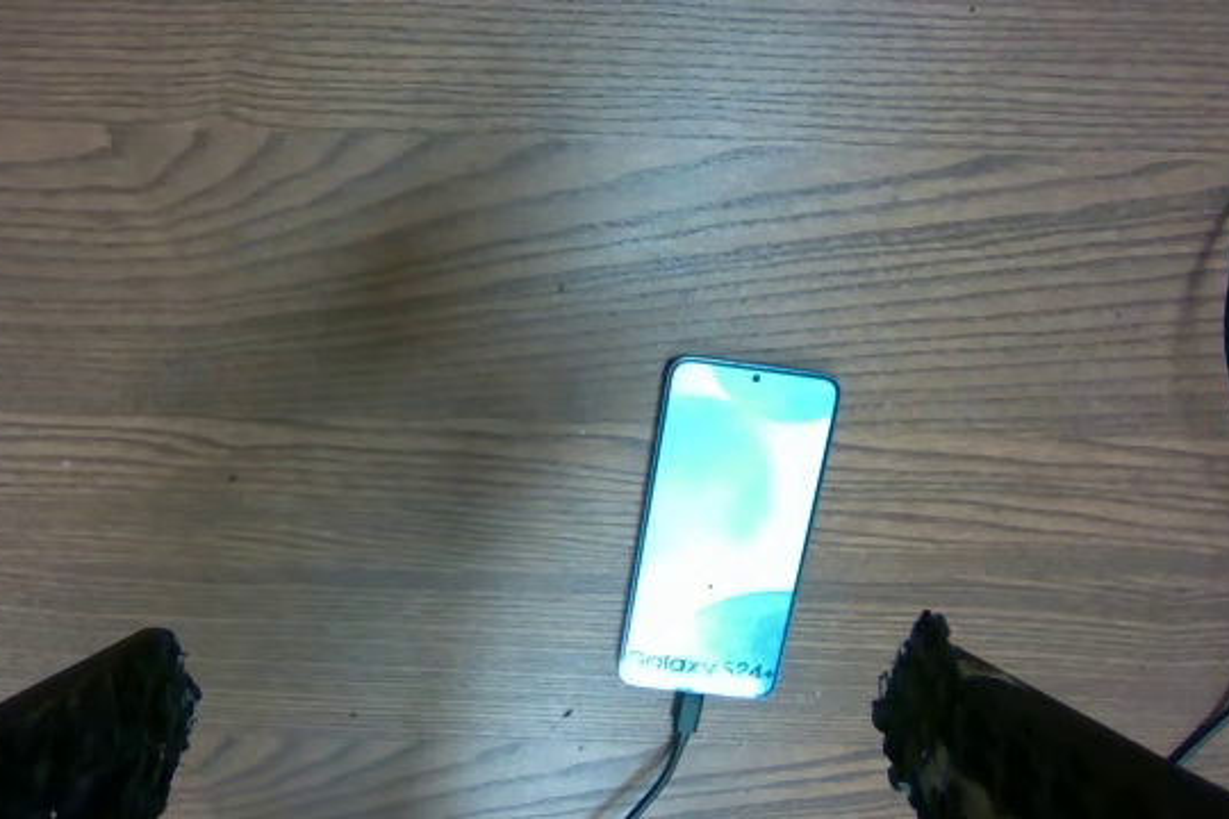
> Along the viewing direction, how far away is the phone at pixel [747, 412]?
About 31.9 cm
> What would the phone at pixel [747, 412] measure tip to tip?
About 15.8 cm
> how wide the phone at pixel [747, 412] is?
About 7.4 cm
